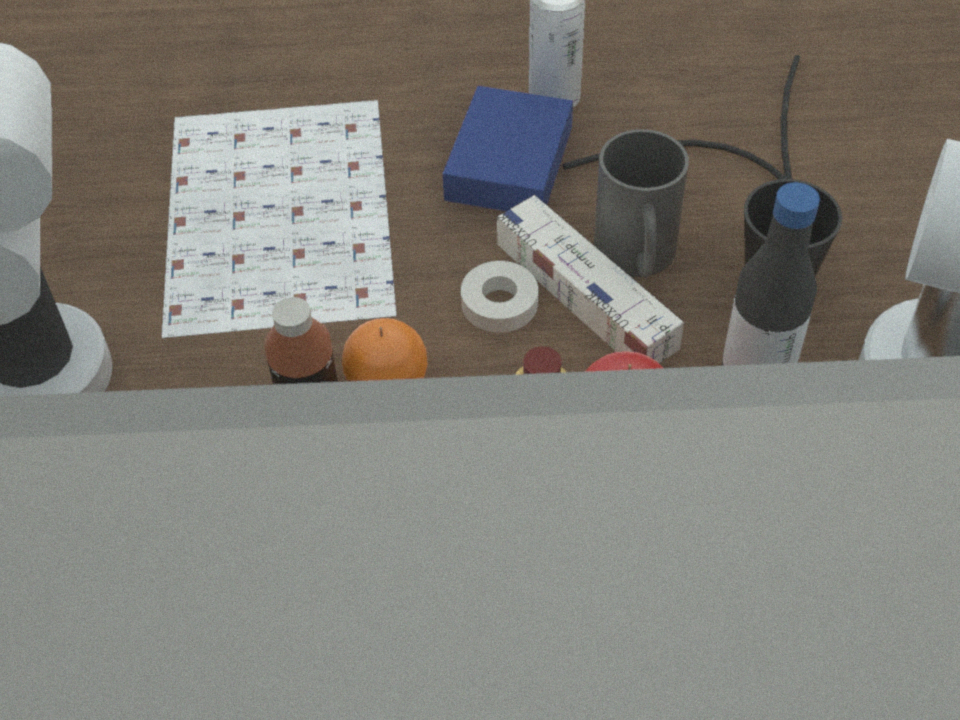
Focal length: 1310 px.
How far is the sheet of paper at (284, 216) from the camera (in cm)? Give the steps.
Physical span ≈ 20.9 cm
Edges: (169, 227), (386, 208)
Apparent span = sqrt((386 - 169)^2 + (227 - 208)^2) = 218 px
Distance from the camera = focal length * physical span / apparent span = 1310 * 20.9 / 218 = 125.6 cm
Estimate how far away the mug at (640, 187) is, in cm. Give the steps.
Physical span ≈ 13.1 cm
Edges: (628, 275), (648, 130)
Apparent span = sqrt((648 - 628)^2 + (275 - 130)^2) = 146 px
Distance from the camera = focal length * physical span / apparent span = 1310 * 13.1 / 146 = 117.5 cm
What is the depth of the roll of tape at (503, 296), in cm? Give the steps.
Physical span ≈ 6.8 cm
Edges: (461, 296), (537, 296)
Apparent span = 537 - 461 = 76 px
Distance from the camera = focal length * physical span / apparent span = 1310 * 6.8 / 76 = 117.2 cm
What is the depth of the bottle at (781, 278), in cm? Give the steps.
Physical span ≈ 5.8 cm
Edges: (741, 270), (816, 286)
Apparent span = sqrt((816 - 741)^2 + (286 - 270)^2) = 77 px
Distance from the camera = focal length * physical span / apparent span = 1310 * 5.8 / 77 = 98.7 cm
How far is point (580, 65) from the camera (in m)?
1.318
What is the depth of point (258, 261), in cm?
123.0
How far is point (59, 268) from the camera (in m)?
1.230
